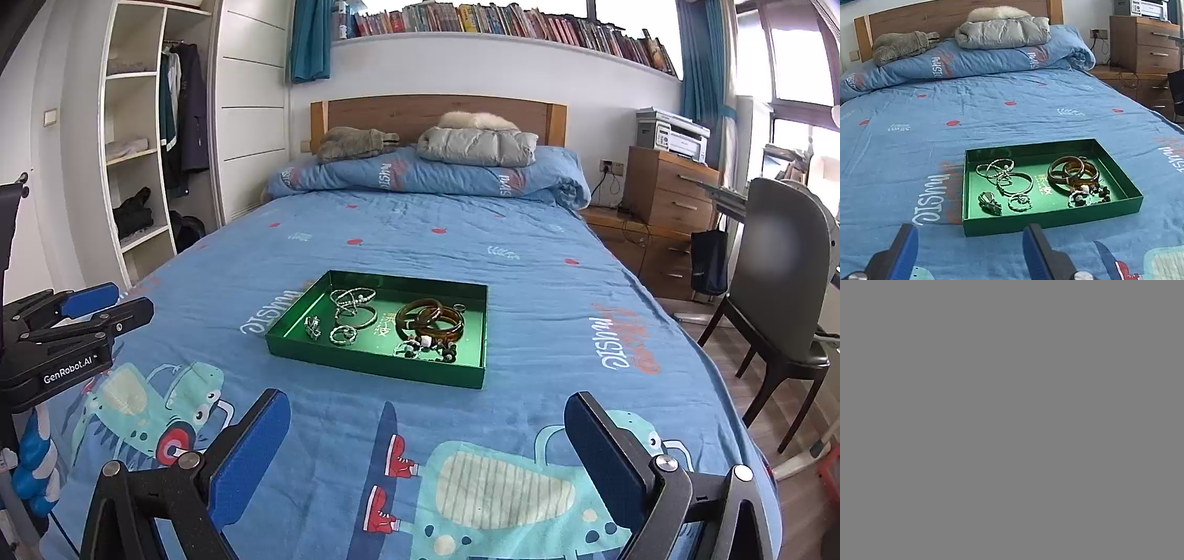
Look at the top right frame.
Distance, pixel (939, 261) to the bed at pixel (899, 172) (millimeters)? Roughly 276 millimeters in a straight line.
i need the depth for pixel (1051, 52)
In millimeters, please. About 1432 millimeters from the camera.
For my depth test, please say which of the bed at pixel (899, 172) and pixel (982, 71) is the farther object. It would be pixel (982, 71).
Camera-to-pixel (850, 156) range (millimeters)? It's roughly 619 millimeters from the lens.
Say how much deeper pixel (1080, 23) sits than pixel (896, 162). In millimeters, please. That's about 1313 millimeters.
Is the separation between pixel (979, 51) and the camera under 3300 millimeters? Yes.
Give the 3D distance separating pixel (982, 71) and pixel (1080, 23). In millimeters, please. That's roughly 1057 millimeters.
